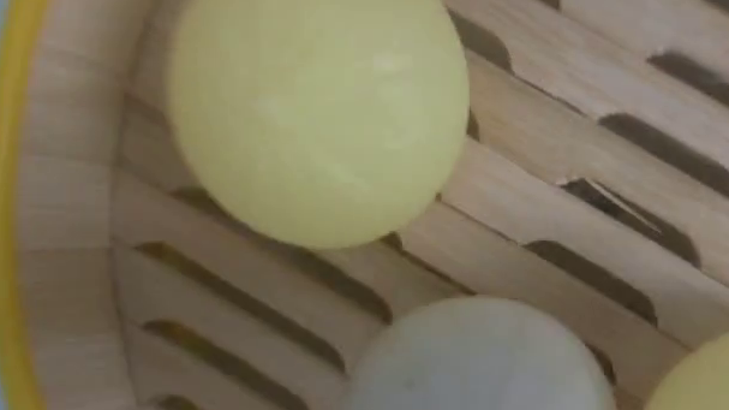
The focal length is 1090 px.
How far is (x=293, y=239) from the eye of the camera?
0.739 feet

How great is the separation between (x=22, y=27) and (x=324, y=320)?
0.275 ft

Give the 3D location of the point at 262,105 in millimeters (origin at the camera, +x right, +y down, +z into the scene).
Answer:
(-19, -18, 211)

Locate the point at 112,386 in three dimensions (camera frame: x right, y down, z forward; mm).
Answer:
(-56, 41, 251)

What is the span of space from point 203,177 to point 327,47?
0.04m

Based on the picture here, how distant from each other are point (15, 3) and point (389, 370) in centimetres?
10.2

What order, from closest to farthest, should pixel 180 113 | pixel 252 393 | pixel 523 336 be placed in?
pixel 523 336 < pixel 180 113 < pixel 252 393

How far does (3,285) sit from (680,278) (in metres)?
0.14

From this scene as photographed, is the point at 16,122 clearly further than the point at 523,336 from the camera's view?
Yes

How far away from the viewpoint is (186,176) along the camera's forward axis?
9.95 inches

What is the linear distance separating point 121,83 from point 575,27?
9.9 cm

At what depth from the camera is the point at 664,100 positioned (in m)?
0.22

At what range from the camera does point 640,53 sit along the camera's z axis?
8.62 inches

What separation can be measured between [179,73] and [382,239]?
0.05 meters

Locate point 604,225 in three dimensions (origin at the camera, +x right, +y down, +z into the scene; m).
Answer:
(0.049, 0.004, 0.221)

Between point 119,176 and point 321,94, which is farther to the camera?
point 119,176

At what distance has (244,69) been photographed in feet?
0.69

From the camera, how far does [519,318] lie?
0.683 feet

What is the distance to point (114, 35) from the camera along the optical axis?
9.46 inches

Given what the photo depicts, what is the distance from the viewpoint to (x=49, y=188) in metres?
0.24

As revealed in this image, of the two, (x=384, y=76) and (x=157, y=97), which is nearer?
(x=384, y=76)

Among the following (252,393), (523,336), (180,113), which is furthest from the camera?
(252,393)

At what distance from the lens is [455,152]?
0.729 feet
